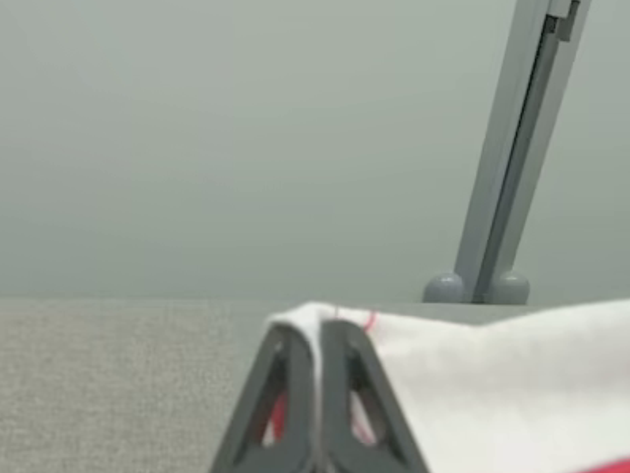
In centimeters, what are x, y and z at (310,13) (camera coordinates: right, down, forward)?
(-0.3, -17.4, 62.2)

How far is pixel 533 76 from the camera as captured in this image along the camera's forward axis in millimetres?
695

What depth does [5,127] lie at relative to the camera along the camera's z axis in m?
0.62

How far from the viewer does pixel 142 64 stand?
61.5cm

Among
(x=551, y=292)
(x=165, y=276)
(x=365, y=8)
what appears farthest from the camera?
(x=551, y=292)

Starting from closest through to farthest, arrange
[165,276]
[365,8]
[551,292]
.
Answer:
[365,8] → [165,276] → [551,292]

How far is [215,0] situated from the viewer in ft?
1.99

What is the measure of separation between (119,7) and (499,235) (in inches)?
15.80

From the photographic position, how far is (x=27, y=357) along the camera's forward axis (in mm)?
356

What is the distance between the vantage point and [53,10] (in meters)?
0.59

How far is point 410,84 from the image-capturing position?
662mm

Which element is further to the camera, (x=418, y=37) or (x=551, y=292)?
(x=551, y=292)

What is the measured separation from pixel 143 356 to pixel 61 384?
4.1cm

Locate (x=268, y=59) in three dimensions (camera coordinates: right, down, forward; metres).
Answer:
(-0.036, -0.140, 0.632)

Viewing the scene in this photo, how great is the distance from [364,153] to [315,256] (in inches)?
4.19

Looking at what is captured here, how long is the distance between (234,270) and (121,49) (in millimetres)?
213

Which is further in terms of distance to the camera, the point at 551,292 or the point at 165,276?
the point at 551,292

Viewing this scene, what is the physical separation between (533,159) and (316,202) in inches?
8.24

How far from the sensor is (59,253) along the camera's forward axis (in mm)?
670

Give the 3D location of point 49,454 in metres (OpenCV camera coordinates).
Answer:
(-0.100, 0.083, 0.290)

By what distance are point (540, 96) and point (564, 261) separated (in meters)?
0.18

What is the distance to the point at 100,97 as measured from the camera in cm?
62.0
